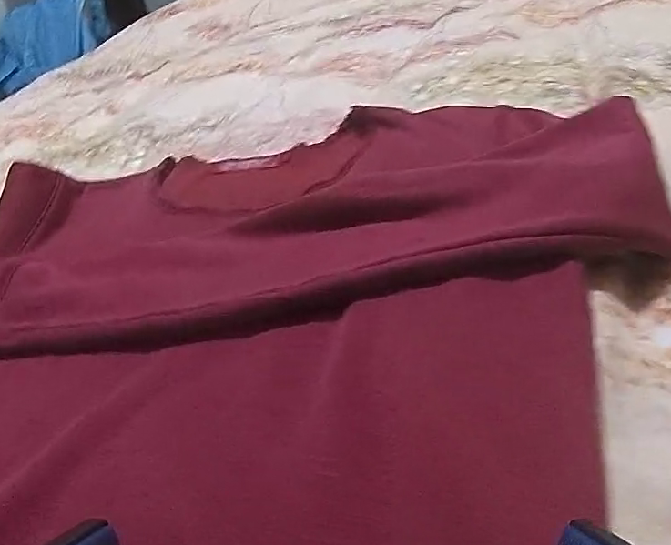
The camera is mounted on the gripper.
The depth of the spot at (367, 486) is 19.7 centimeters.
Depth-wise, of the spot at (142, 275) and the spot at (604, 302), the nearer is the spot at (604, 302).
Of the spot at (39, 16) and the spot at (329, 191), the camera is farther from the spot at (39, 16).
